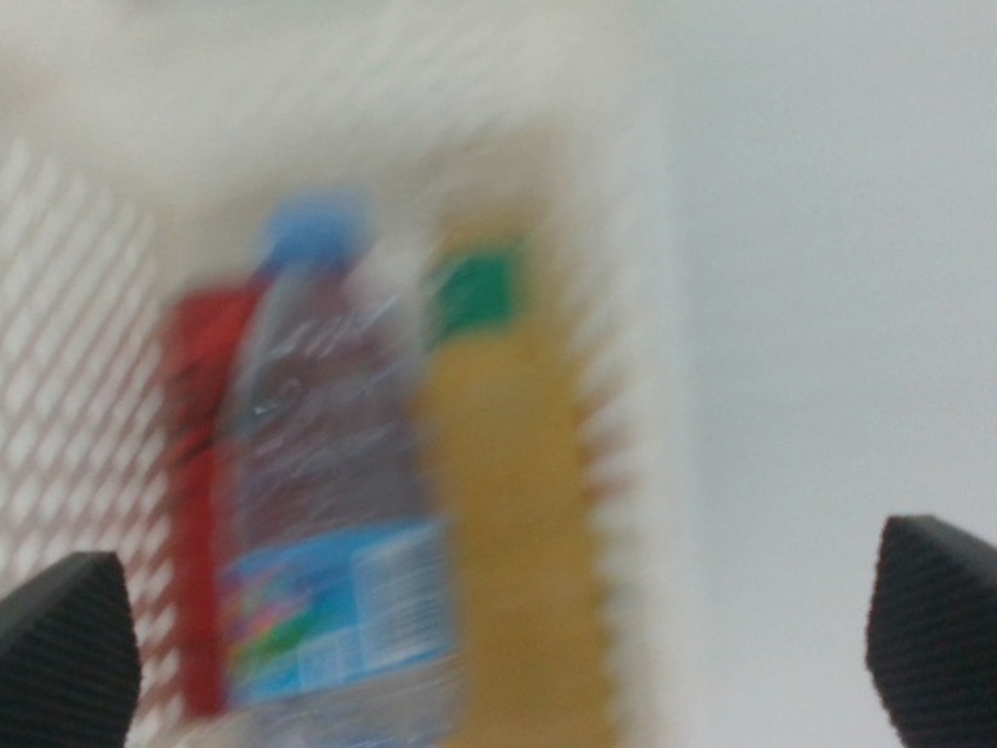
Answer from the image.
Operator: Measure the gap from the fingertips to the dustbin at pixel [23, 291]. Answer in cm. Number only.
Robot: 20.5
